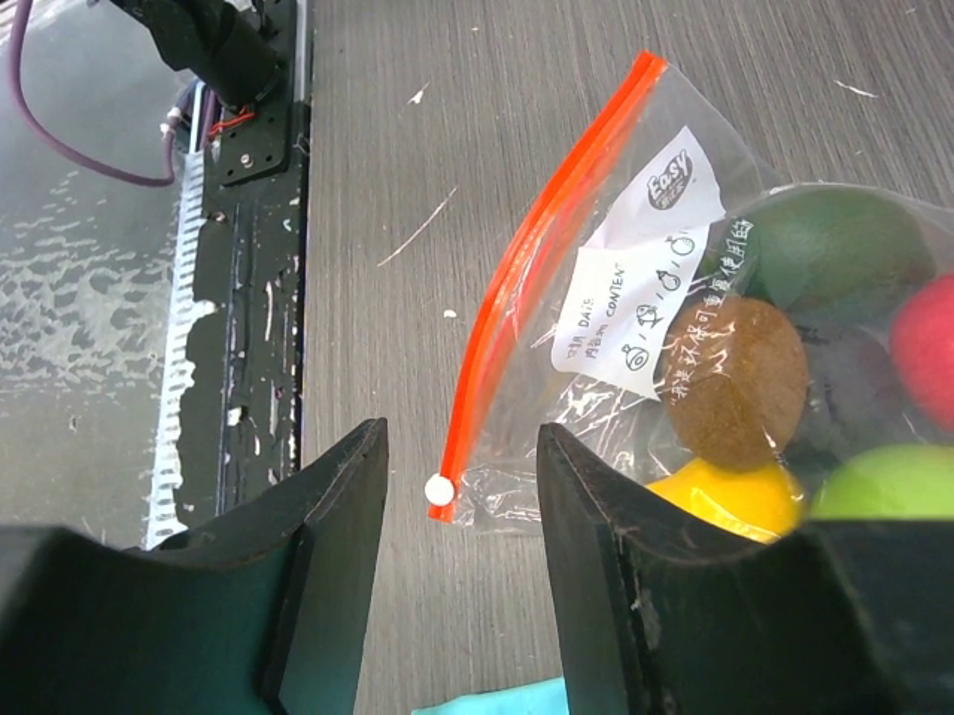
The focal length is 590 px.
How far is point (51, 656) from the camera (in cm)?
3.6
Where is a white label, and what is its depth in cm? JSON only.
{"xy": [637, 264], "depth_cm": 24.0}
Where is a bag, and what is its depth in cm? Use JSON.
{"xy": [737, 334], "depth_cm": 22.6}
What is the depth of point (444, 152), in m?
0.429
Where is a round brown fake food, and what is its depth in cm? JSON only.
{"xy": [737, 368], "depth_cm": 22.3}
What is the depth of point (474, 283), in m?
0.387
